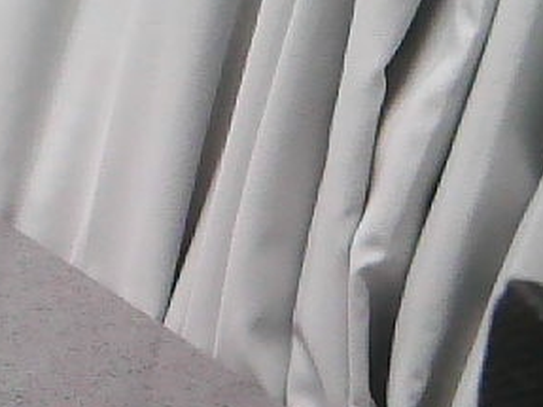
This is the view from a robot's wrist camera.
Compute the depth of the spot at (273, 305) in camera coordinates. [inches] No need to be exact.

~27 inches

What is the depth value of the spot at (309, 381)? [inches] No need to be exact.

~27 inches

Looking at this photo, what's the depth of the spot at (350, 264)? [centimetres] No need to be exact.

~61 centimetres

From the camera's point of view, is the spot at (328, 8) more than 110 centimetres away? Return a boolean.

false

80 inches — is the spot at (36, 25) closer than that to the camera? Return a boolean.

true

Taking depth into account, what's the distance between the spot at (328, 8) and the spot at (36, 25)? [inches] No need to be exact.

~12 inches

